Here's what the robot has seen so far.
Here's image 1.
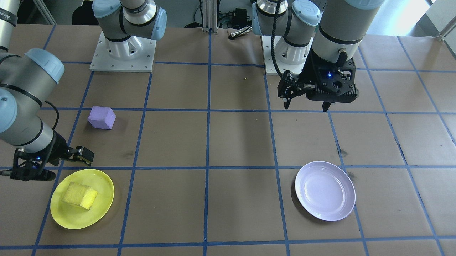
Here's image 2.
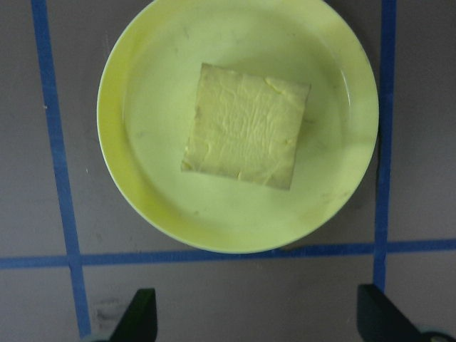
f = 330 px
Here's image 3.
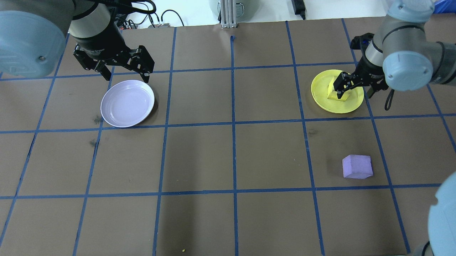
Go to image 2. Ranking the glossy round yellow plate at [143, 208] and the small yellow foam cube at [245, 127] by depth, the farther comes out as the glossy round yellow plate.
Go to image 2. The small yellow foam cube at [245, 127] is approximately 5.6 cm in width.
